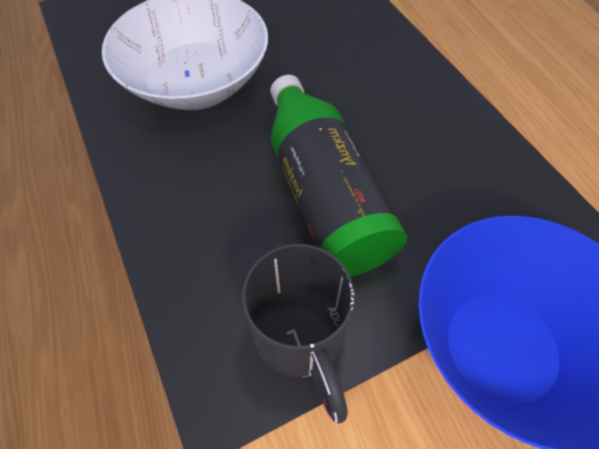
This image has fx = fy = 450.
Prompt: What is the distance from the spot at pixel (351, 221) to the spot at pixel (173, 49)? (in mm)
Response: Around 322 millimetres

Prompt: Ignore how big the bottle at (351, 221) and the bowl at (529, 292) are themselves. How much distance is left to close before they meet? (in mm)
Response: Around 31 millimetres

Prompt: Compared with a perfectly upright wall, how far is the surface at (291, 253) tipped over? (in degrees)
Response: Around 0°

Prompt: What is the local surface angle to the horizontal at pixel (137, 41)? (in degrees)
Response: Around 54°

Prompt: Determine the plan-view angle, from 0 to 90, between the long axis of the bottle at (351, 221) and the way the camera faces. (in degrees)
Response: Around 19°

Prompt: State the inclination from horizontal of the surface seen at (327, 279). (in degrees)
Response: Around 90°

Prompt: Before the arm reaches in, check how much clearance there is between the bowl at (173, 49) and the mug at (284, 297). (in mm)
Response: Around 186 millimetres

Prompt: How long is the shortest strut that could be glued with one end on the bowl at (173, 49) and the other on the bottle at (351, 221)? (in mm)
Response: Around 23 millimetres

